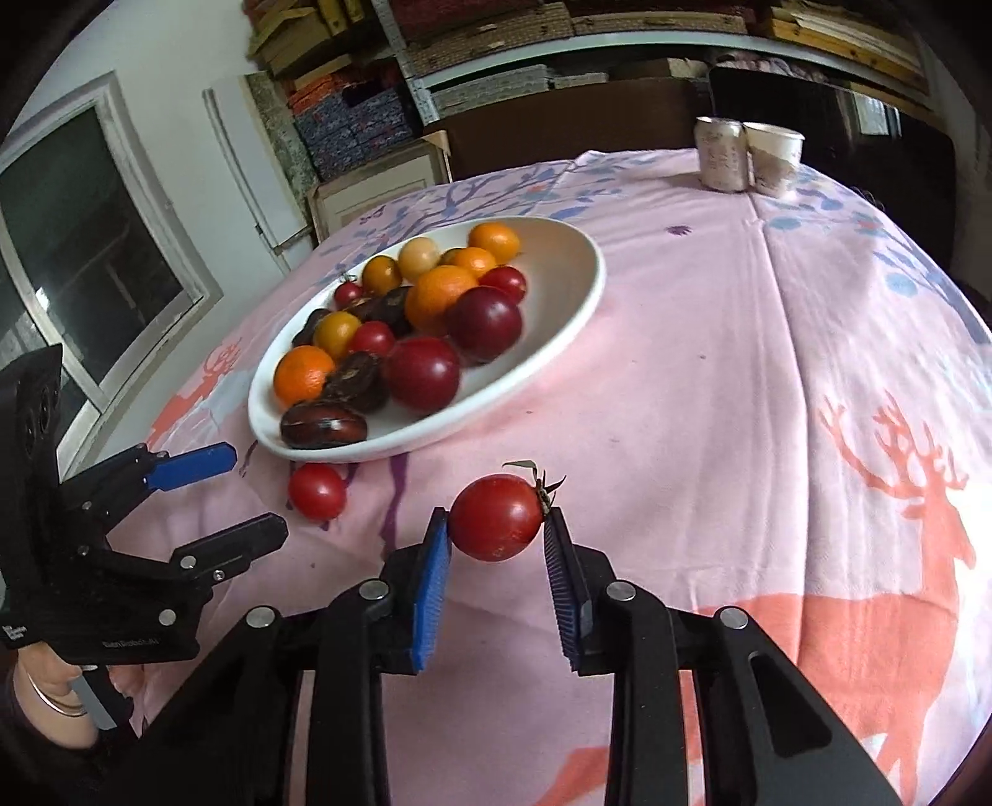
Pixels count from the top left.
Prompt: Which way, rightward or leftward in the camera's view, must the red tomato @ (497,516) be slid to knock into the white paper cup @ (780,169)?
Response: rightward

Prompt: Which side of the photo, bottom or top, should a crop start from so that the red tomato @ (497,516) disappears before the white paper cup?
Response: bottom

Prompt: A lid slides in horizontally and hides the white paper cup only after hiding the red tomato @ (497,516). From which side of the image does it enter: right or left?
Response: left

